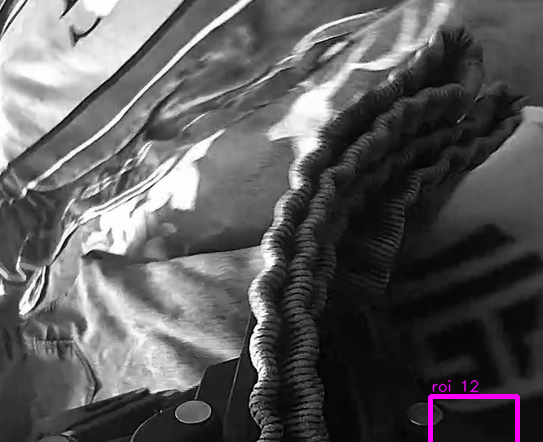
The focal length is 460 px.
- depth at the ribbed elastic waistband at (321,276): 3.8 inches
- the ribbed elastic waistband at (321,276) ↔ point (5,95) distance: 24.6 inches
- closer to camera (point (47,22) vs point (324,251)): point (324,251)
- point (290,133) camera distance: 11.4 inches
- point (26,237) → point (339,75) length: 19.1 inches
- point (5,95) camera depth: 21.7 inches
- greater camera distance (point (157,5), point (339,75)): point (157,5)
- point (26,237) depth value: 22.1 inches
